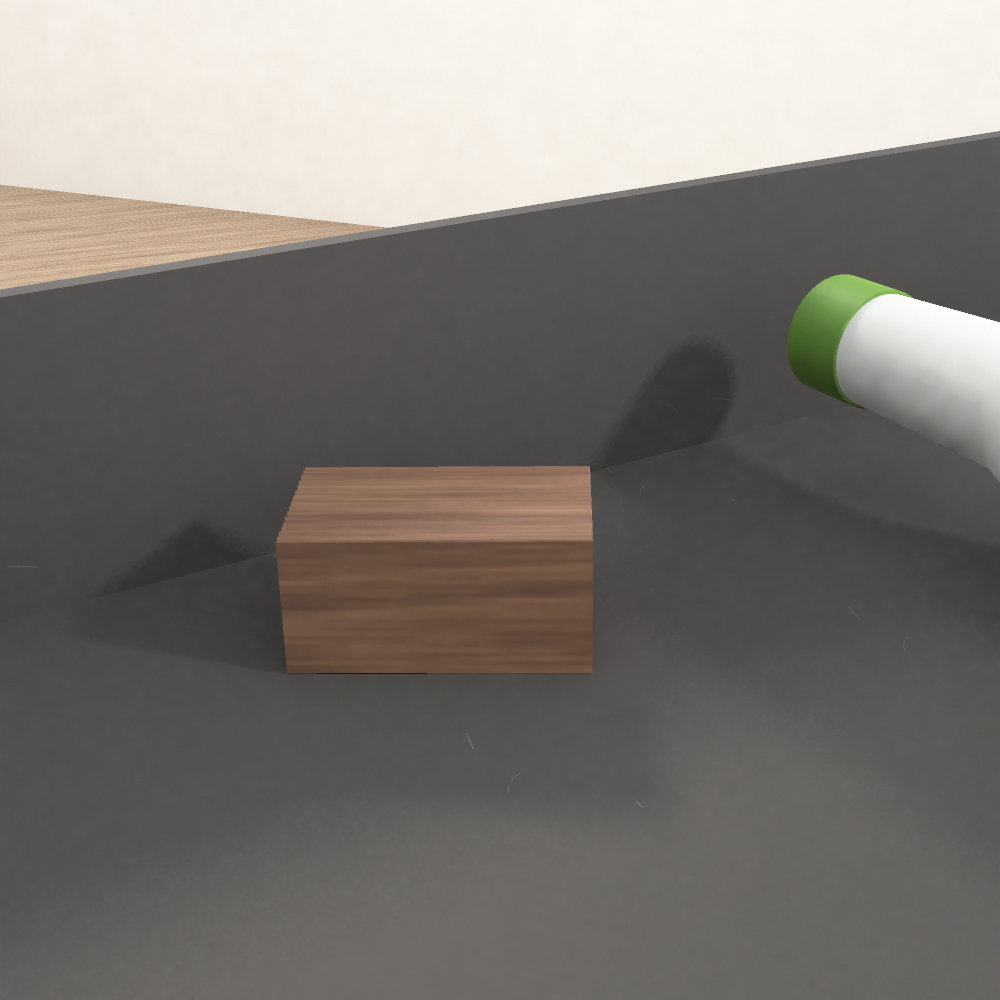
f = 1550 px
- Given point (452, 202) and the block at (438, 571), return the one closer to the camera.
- Of the block at (438, 571) and point (452, 202), the one nearer the lens is the block at (438, 571).
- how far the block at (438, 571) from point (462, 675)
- A straight line from the block at (438, 571) to point (462, 675) would be 0.9 inches long.
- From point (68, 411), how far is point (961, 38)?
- Point (961, 38) lies at a distance from point (68, 411) of about 105.8 inches.
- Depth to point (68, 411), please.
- The estimated depth of point (68, 411) from the camera is 13.0 inches.
